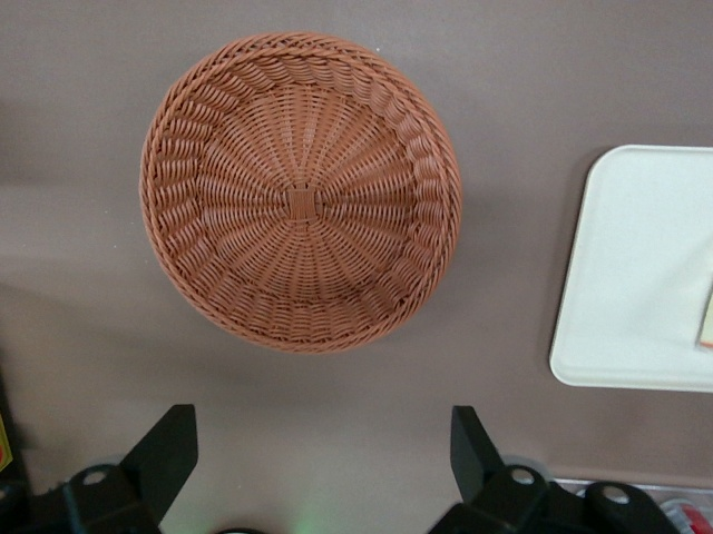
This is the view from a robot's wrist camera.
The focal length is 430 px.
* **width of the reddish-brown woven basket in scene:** 28.8 cm
